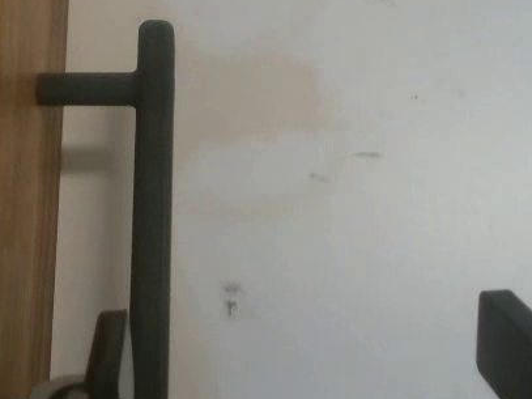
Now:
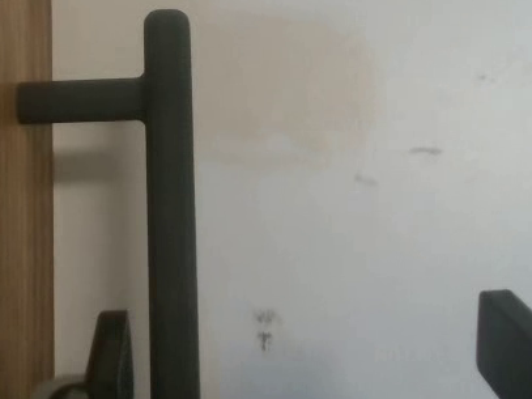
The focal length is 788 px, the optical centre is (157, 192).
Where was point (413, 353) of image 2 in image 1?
[354, 320]
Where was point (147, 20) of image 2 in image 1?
[141, 27]
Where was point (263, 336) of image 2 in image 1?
[229, 304]
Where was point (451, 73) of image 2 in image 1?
[390, 94]
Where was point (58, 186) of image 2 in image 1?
[64, 174]
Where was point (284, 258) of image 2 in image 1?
[249, 238]
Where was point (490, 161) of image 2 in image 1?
[421, 164]
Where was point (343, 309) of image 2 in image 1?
[297, 281]
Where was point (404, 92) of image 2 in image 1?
[352, 107]
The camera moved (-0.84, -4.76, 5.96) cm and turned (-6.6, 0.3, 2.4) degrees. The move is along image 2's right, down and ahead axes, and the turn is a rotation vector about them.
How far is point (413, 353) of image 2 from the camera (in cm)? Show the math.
Same point in image 1: (354, 320)
Lens distortion: small
Without the rotation = (354, 320) rotated by (6.6, -0.3, -2.4) degrees = (351, 220)
Shift in y = 220 - 353 = -133 px
Pixels from centre = 220 - 192 = 28 px
Depth = (focal length * move down - pixels from centre * move ahead) / shift = (788 * (-4.76) - 28 * 5.96) / (-133) = (-3750.88 - 166.88) / (-133) = -3917.76 / (-133) = 29.5 cm
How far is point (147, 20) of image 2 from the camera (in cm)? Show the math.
Same point in image 1: (141, 27)
Lens distortion: small
Without the rotation = (141, 27) rotated by (6.6, -0.3, -2.4) degrees = (127, -70)
Shift in y = -70 - 20 = -90 px
Pixels from centre = -70 - 192 = -262 px
Depth = (focal length * move down - pixels from centre * move ahead) / shift = (788 * (-4.76) - (-262) * 5.96) / (-90) = (-3750.88 - (-1561.52)) / (-90) = -2189.36 / (-90) = 24.3 cm
